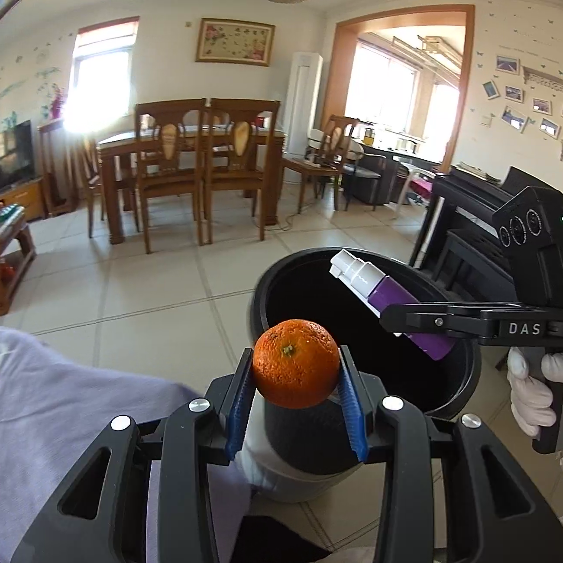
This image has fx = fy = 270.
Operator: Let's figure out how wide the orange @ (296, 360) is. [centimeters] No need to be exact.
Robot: 4 cm
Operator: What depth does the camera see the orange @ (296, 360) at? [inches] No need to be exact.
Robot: 4 in
